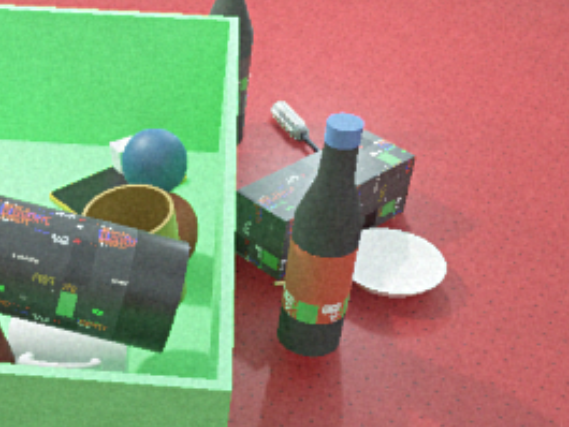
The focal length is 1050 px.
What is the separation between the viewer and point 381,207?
3.850 ft

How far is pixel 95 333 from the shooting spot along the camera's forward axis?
0.77m

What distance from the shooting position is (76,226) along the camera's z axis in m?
0.76

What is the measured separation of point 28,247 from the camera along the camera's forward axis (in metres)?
0.74

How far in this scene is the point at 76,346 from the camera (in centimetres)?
87.6

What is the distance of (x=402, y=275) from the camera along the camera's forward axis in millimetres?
1111

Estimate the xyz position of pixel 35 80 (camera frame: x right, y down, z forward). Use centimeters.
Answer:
(-28.9, -15.7, 121.8)

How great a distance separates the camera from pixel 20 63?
1205mm

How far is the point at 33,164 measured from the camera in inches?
48.01

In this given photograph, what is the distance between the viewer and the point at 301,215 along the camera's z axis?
36.57 inches
